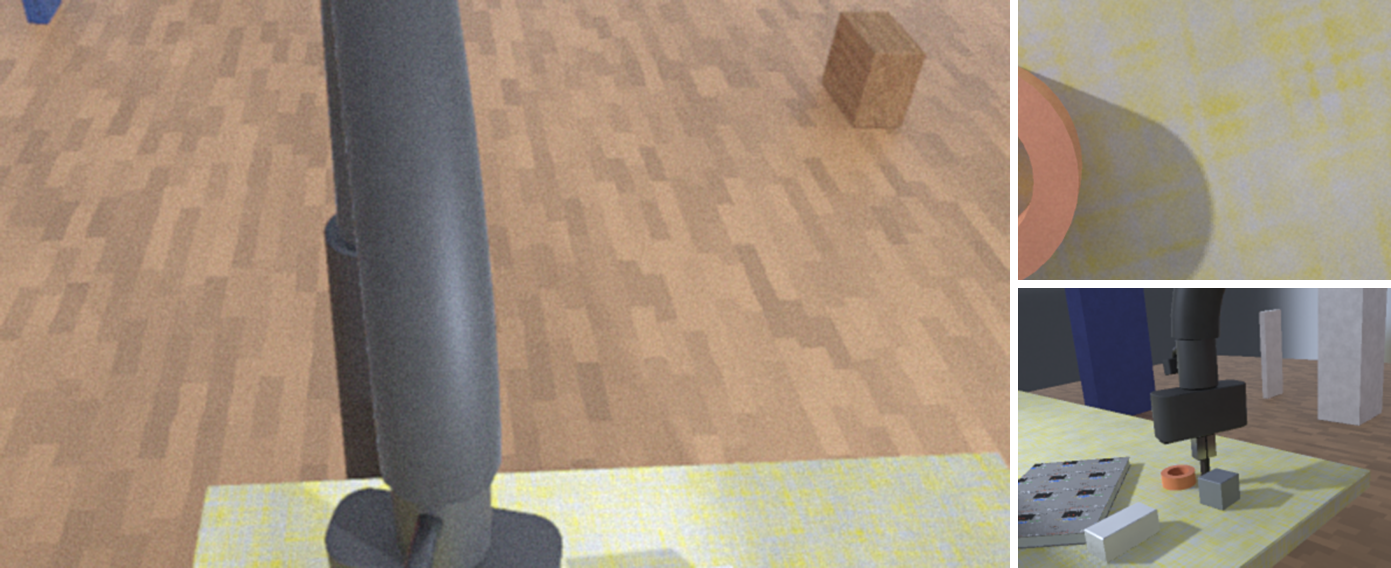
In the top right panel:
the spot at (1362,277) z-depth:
6.6 in
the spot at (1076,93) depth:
6.0 in
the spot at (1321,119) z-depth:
6.3 in
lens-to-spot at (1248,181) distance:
6.3 in
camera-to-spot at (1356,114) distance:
6.4 in
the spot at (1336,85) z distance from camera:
6.3 in
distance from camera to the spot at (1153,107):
6.1 in
